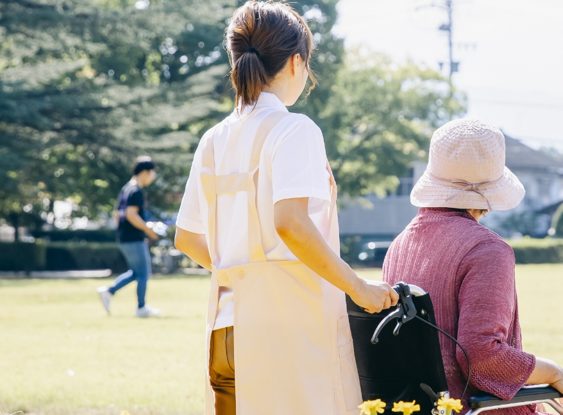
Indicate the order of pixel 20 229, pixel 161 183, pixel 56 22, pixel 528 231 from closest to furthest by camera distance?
pixel 56 22, pixel 161 183, pixel 20 229, pixel 528 231

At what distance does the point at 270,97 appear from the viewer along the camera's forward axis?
9.50 ft

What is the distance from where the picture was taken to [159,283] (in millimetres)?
21272

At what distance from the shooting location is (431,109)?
135 feet

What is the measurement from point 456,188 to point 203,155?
79 centimetres

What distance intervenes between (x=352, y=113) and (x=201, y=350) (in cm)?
3122

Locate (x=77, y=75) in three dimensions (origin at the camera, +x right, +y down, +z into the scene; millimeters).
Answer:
(-6750, -4393, 32194)

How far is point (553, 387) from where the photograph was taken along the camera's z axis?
2.75m

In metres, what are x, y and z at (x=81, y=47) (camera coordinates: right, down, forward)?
(-4.79, -3.85, 23.33)

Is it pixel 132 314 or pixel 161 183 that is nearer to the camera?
pixel 132 314

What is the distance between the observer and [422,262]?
9.32 ft

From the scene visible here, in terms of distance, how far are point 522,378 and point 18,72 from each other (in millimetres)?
21822

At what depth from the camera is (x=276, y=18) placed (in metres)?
2.86

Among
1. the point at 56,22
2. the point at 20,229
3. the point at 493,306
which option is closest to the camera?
the point at 493,306

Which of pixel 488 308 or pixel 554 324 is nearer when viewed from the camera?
pixel 488 308

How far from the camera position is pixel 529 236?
58.8 metres

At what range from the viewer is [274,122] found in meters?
2.81

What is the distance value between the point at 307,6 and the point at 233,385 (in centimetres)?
3281

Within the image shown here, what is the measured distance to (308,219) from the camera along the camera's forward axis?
267cm

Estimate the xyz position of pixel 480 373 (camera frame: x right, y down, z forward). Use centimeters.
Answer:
(55, 46, 263)

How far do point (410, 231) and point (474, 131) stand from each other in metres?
0.36

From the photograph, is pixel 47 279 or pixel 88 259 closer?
pixel 47 279

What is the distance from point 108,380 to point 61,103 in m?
17.1
